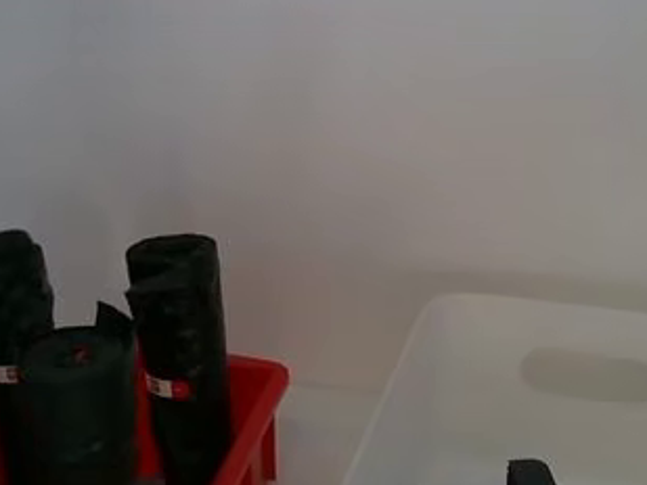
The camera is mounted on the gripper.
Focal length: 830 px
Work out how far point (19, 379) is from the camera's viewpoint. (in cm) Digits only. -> 32.0
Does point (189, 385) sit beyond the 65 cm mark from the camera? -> Nope.
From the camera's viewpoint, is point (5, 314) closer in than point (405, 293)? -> Yep.
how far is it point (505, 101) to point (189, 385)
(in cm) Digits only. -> 25.5
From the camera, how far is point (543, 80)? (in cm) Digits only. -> 49.8
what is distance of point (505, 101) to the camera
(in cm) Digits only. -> 50.8
